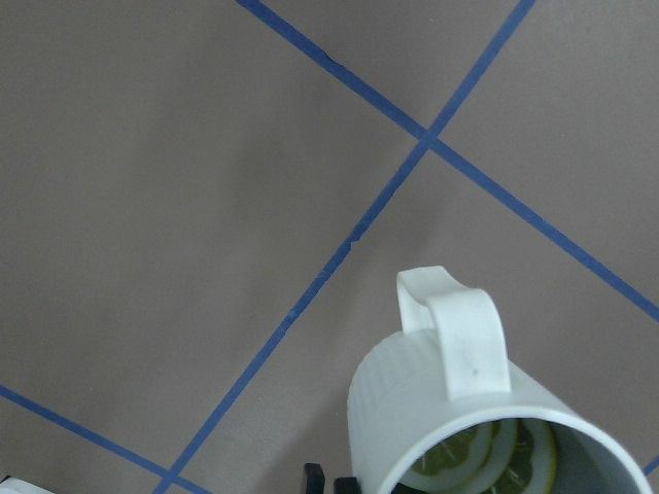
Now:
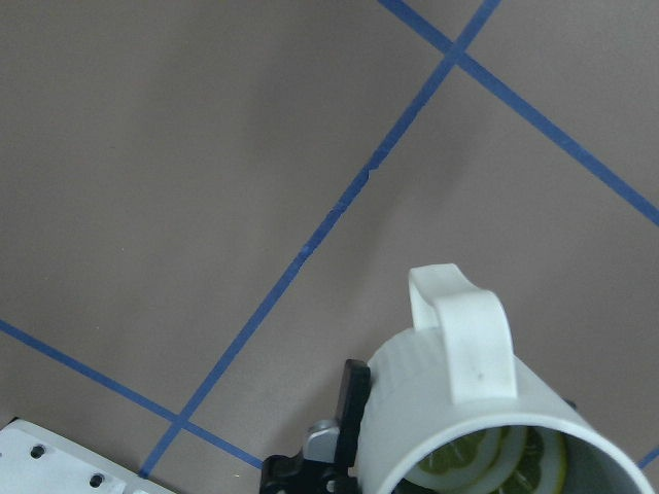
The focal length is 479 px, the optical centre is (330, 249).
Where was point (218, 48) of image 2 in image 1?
[210, 134]
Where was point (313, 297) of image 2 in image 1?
[299, 358]
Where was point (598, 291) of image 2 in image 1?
[563, 348]
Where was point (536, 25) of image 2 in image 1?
[501, 114]
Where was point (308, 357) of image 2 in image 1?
[294, 413]
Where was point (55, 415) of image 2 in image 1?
[46, 473]
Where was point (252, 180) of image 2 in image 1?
[242, 251]
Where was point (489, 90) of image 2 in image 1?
[460, 170]
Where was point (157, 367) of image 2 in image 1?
[148, 426]
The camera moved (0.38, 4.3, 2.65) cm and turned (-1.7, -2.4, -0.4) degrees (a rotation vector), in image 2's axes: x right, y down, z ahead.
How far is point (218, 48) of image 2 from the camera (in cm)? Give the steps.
Match in image 1: (210, 134)
Lens distortion: small
Without the rotation = (210, 134) rotated by (1.7, 2.4, 0.4) degrees = (231, 119)
Shift in y = 119 - 48 = 71 px
Pixels from centre = 119 - 249 = -130 px
Depth = (focal length * move down - pixels from centre * move ahead) / shift = (479 * 4.3 - (-130) * 2.65) / 71 = (2059.7 - (-344.5)) / 71 = 2404.2 / 71 = 33.9 cm
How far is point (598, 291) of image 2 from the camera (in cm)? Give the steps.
Match in image 1: (563, 348)
Lens distortion: small
Without the rotation = (563, 348) rotated by (1.7, 2.4, 0.4) degrees = (586, 337)
Shift in y = 337 - 291 = 46 px
Pixels from centre = 337 - 249 = 88 px
Depth = (focal length * move down - pixels from centre * move ahead) / shift = (479 * 4.3 - 88 * 2.65) / 46 = (2059.7 - 233.2) / 46 = 1826.5 / 46 = 39.7 cm
